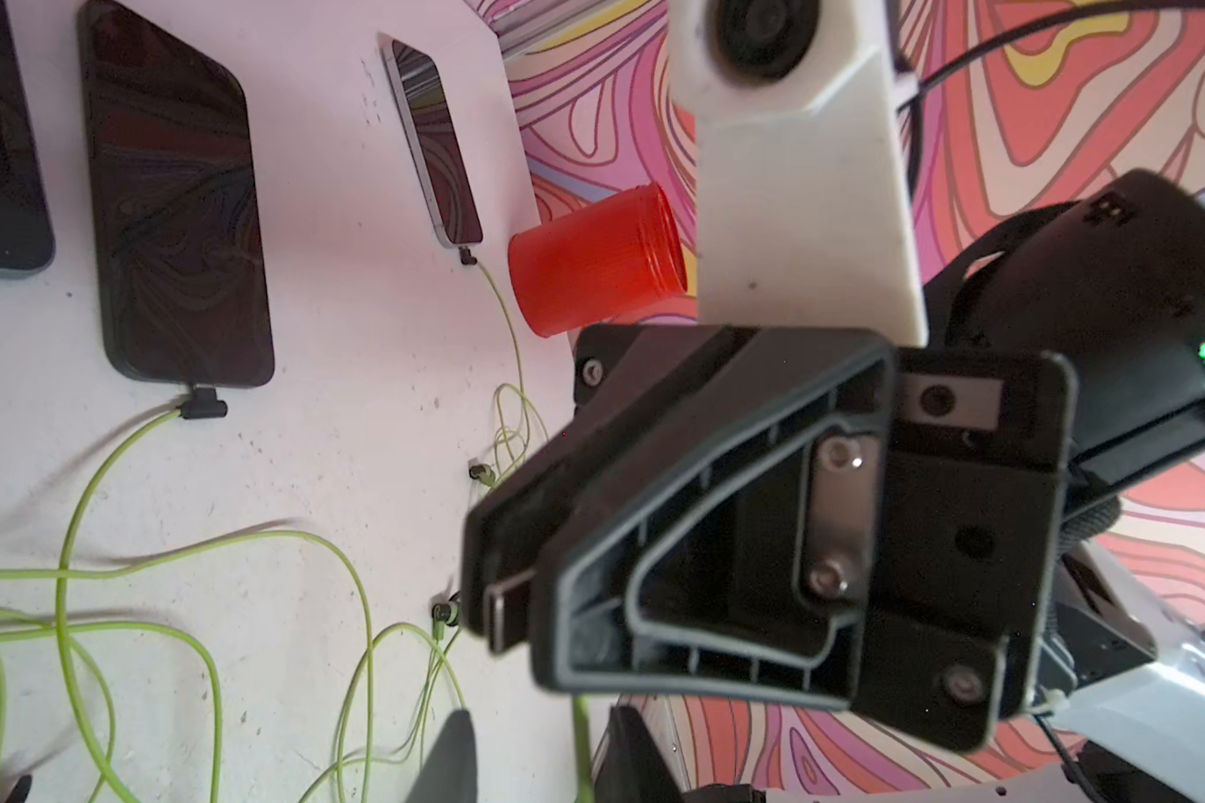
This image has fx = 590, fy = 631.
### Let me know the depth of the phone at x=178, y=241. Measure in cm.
24.7 centimetres

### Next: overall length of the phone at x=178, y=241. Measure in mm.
151 millimetres

